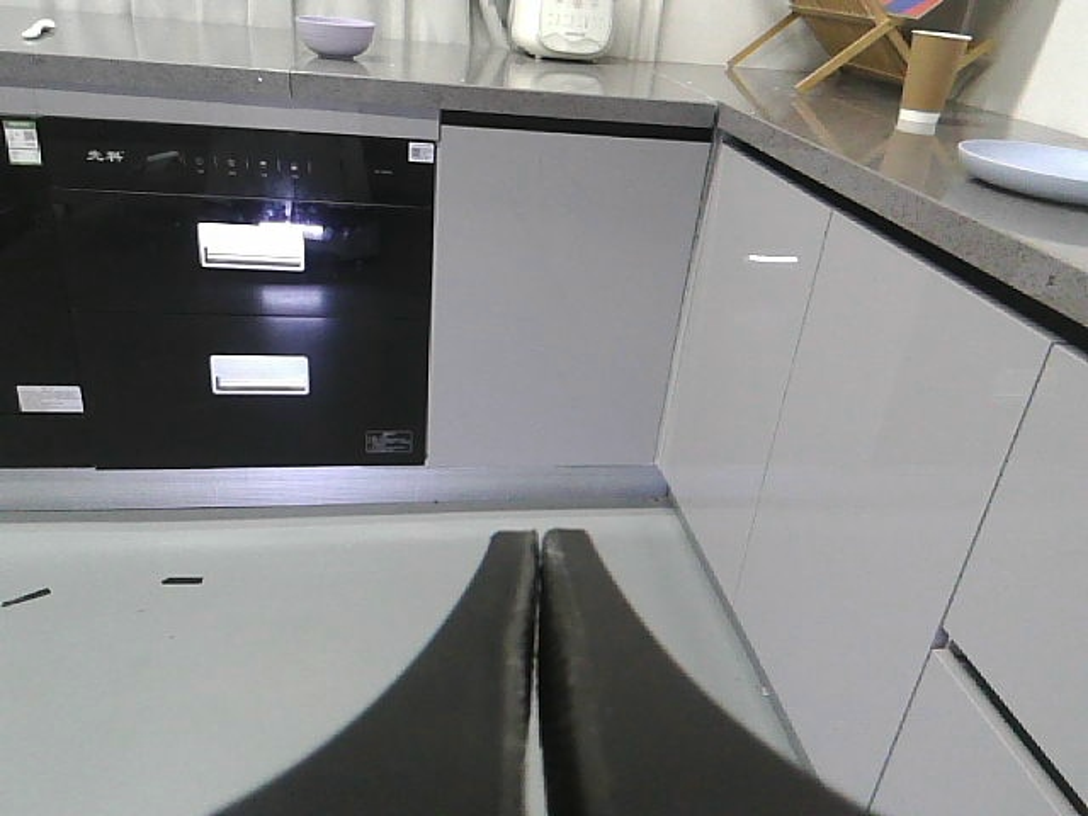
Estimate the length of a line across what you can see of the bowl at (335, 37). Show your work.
Actual span ≈ 11.6 cm
Edge pixels: (300, 35), (371, 40)
Span in the image = √((371 - 300)² + (40 - 35)²) = 71 px
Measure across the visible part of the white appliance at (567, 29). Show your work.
Actual span ≈ 22.0 cm
Edge pixels: (510, 29), (612, 29)
Span in the image = 612 - 510 = 102 px
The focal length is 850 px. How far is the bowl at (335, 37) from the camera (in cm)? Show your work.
Depth = focal length · actual span / span in the image = 850 · 11.6 / 71 = 138.9 cm
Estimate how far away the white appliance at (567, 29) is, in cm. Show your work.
Depth = focal length · actual span / span in the image = 850 · 22.0 / 102 = 183.3 cm
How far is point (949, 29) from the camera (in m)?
1.614
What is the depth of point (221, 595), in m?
1.447
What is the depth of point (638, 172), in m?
1.451
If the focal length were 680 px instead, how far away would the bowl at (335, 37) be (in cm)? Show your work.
Depth = focal length · actual span / span in the image = 680 · 11.6 / 71 = 111.1 cm
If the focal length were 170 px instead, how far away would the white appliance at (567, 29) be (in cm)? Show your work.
Depth = focal length · actual span / span in the image = 170 · 22.0 / 102 = 36.7 cm
